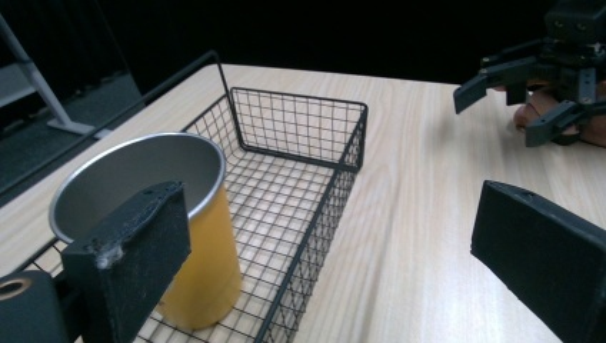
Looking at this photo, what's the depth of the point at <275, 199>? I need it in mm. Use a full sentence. The point at <275, 199> appears at a camera distance of 305 mm.
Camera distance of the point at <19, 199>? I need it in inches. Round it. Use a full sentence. The range from the camera to the point at <19, 199> is 13 in.
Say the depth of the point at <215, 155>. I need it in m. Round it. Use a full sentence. From the lens, the point at <215, 155> is about 0.18 m away.
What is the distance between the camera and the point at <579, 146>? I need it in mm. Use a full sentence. In camera coordinates, the point at <579, 146> has a depth of 335 mm.
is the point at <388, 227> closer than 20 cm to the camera no
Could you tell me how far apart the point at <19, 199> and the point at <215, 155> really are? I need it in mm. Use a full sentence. The distance of the point at <19, 199> from the point at <215, 155> is about 304 mm.
